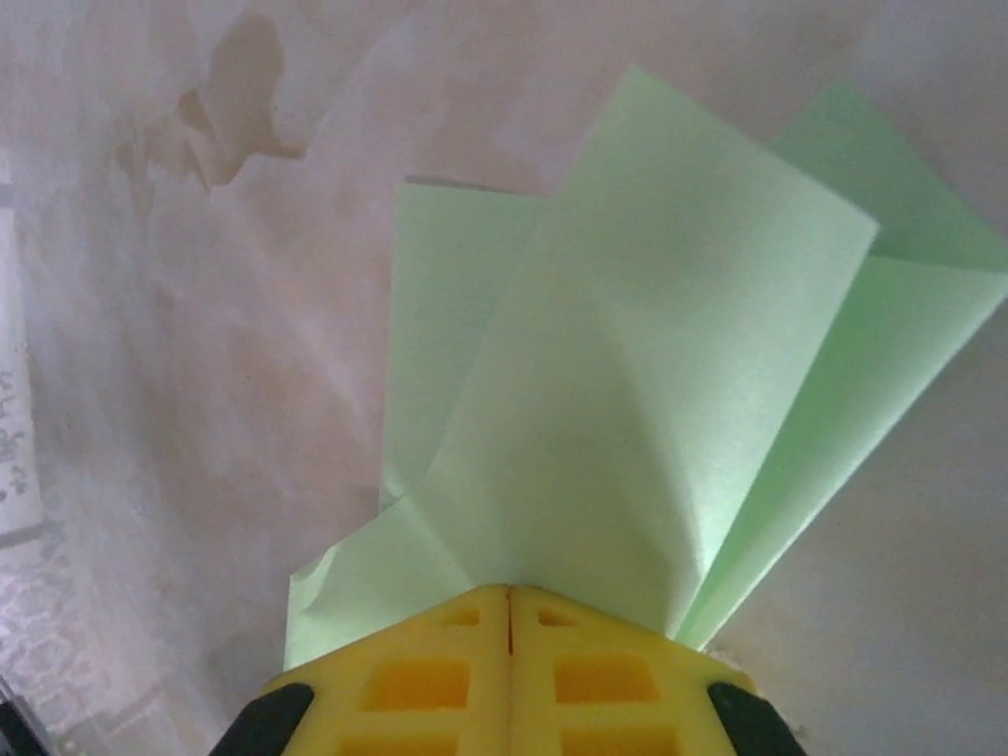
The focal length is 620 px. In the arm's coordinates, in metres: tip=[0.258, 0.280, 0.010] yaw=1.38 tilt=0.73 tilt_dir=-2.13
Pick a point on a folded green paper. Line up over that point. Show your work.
Folded green paper: at (632, 392)
Spot straight below the gripper: (517, 612)
Error right in the image ≈ 0.018 m
Error up in the image ≈ 0.037 m
Image right, in the arm's axes = (cos(yaw), sin(yaw)) = (cos(1.38), sin(1.38)) = (0.190, 0.982)
Image up, in the arm's axes = (-sin(yaw), cos(yaw)) = (-0.982, 0.190)
Move = error right × image right + error up × image up = 0.018 × (0.190, 0.982) + 0.037 × (-0.982, 0.190) = (-0.033, 0.025) m
Target = tip + move = (0.258, 0.280) + (-0.033, 0.025) = (0.225, 0.305) m
Distance to move = √((-0.033)² + 0.025²) = 0.041 m
Lined up before moving (within 0.02 m)? 0.041 ≥ 0.02, so no
